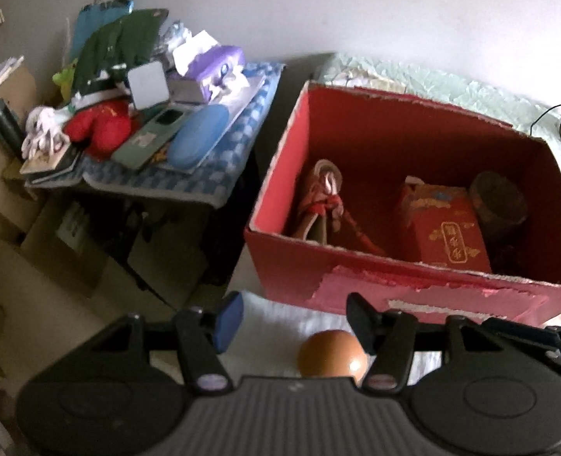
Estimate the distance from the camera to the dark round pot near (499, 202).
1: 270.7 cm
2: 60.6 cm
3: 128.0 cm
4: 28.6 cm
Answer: 4
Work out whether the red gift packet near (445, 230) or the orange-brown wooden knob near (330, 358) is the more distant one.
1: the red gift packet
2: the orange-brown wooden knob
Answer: 1
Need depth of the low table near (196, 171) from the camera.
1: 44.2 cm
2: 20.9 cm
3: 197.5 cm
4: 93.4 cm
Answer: 1
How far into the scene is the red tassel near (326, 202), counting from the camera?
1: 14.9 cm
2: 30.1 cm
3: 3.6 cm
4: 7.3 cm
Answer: 2
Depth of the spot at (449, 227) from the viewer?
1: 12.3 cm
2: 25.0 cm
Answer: 2
